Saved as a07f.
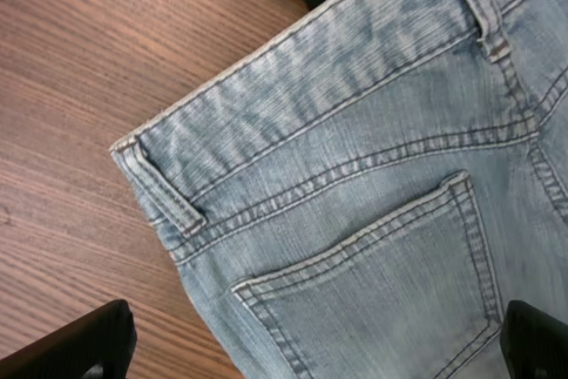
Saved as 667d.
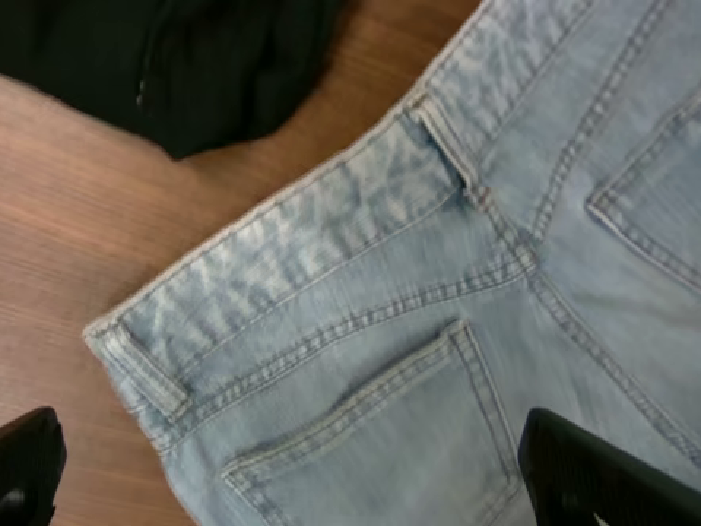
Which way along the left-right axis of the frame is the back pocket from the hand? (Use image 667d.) right
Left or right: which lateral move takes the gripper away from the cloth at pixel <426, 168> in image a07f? left
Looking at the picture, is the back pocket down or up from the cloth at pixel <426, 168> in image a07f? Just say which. down
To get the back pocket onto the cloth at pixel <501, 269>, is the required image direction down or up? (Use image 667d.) up
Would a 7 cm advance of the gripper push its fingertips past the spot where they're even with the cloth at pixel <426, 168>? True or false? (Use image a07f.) false
